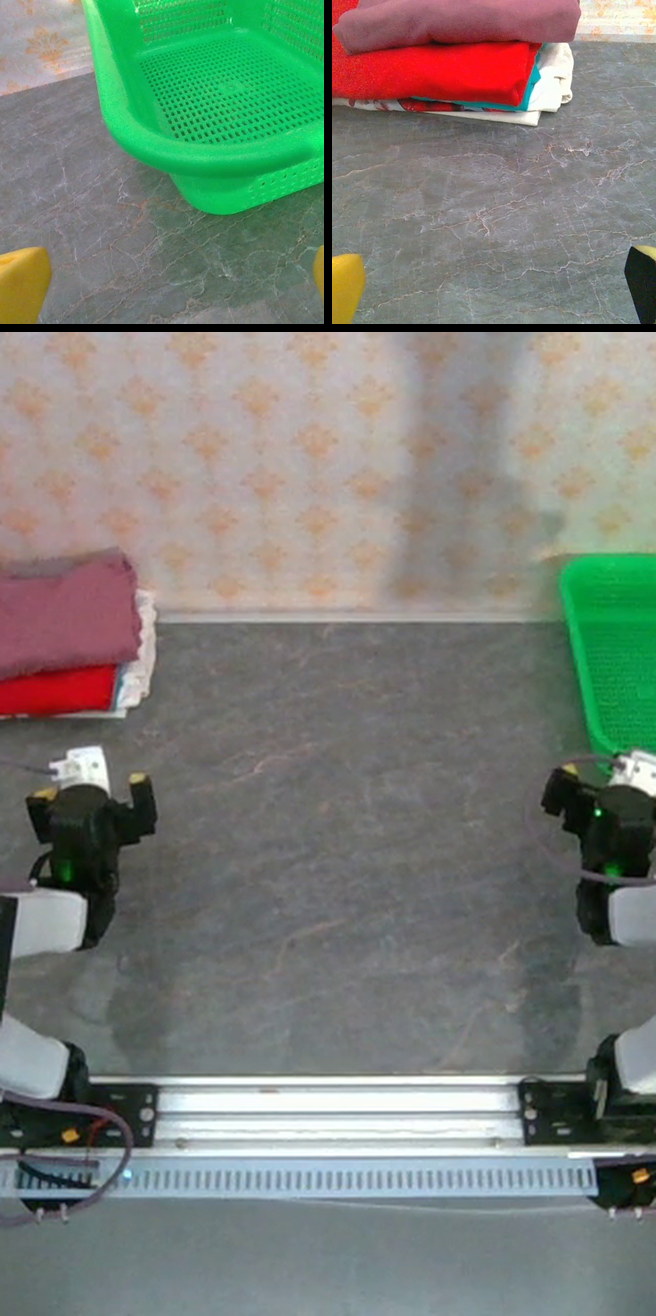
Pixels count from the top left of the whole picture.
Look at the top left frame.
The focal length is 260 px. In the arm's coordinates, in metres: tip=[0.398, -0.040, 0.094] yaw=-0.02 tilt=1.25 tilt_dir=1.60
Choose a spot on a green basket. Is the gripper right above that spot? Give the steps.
Green basket: pixel (232, 88)
Going straight down, the gripper lands at: (201, 320)
Error right in the image ≈ 0.048 m
Error up in the image ≈ 0.236 m
Image right, in the arm's axes = (cos(yaw), sin(yaw)) = (cos(-0.02), sin(-0.02)) = (1.000, -0.020)
Image up, in the arm's axes = (-sin(yaw), cos(yaw)) = (0.020, 1.000)
Move = error right × image right + error up × image up = 0.048 × (1.000, -0.020) + 0.236 × (0.020, 1.000) = (0.053, 0.235) m
Target = tip + move = (0.398, -0.040) + (0.053, 0.235) = (0.451, 0.195) m
Distance to move = √(0.053² + 0.235²) = 0.241 m
Lined up (within 0.02 m)? 0.241 ≥ 0.02, so no
